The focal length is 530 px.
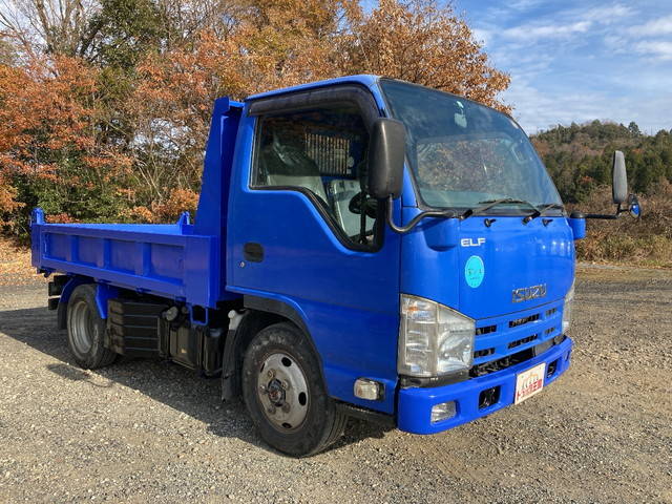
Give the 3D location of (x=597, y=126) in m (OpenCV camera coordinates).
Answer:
(24.09, -11.54, 49.09)

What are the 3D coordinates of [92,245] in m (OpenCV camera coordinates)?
(-2.40, -0.07, 5.28)

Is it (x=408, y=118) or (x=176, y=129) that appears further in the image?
(x=176, y=129)

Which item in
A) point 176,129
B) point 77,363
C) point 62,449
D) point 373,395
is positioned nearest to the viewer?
point 373,395

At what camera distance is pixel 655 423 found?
404 cm

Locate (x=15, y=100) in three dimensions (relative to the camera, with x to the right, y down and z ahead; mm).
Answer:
(-8603, -4069, 14320)

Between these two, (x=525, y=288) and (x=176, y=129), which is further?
(x=176, y=129)

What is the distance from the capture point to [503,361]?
326 cm

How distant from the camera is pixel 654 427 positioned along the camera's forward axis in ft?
13.0

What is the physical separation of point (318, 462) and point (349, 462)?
0.19 metres

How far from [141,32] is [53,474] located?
62.9 feet

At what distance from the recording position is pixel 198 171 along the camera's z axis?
48.4 feet

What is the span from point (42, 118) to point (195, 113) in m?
4.81

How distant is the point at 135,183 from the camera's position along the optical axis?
16250 mm

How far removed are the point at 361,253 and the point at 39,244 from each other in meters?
5.04

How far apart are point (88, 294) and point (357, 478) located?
3590mm

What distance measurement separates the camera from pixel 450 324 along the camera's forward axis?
9.13 feet

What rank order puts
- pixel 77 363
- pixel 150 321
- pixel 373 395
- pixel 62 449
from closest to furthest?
pixel 373 395 → pixel 62 449 → pixel 150 321 → pixel 77 363

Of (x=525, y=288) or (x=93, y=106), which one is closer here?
(x=525, y=288)

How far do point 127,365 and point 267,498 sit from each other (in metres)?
3.20

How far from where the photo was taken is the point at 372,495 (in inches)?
119

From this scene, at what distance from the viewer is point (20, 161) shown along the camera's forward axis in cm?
1538

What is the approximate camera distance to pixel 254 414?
3.64 metres
